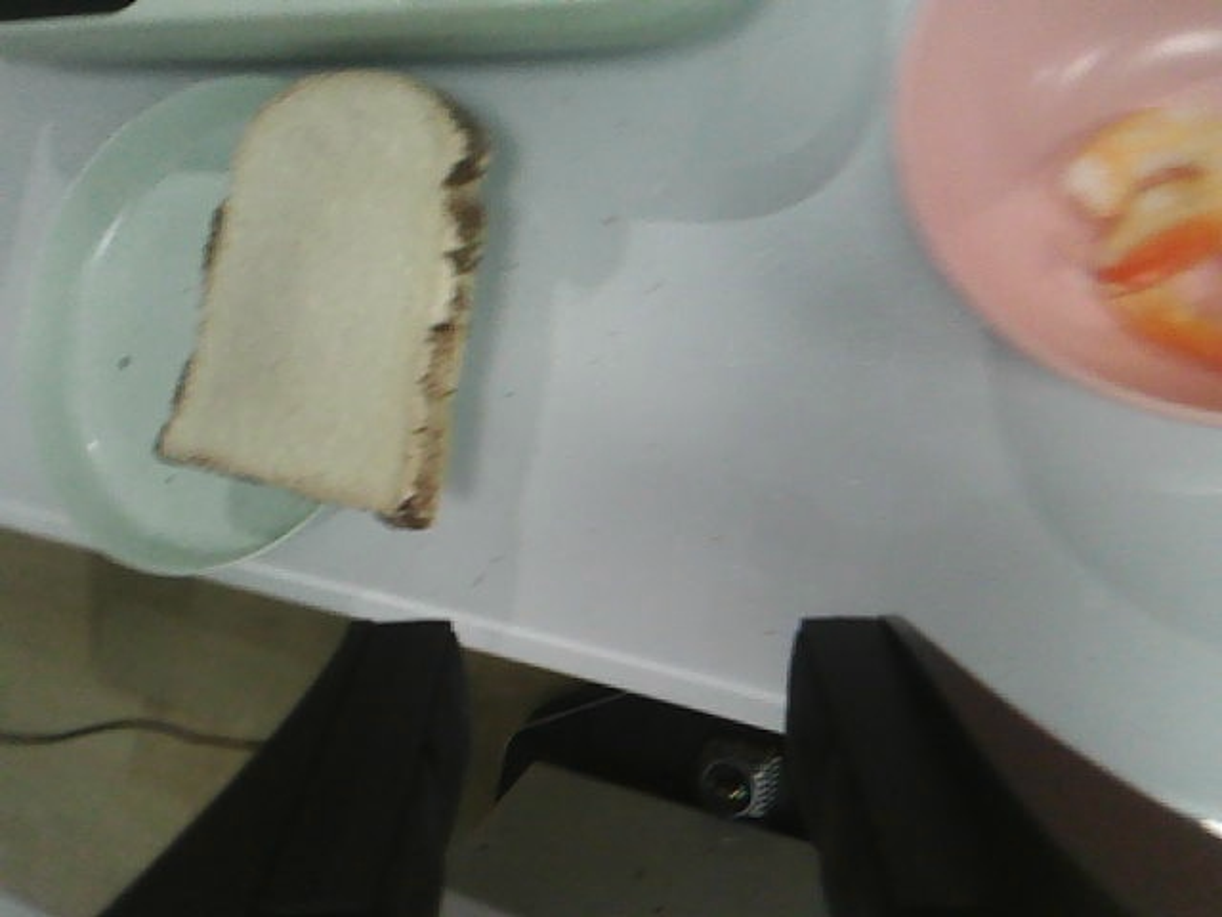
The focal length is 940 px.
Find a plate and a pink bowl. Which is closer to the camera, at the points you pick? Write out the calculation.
Plate: at (107, 335), depth ≈ 38.2 cm
Pink bowl: at (1007, 81), depth ≈ 23.1 cm
Comparison: 23.1 < 38.2
Answer: pink bowl
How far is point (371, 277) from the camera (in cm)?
29.4
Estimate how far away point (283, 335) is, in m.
0.31
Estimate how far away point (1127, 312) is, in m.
0.23
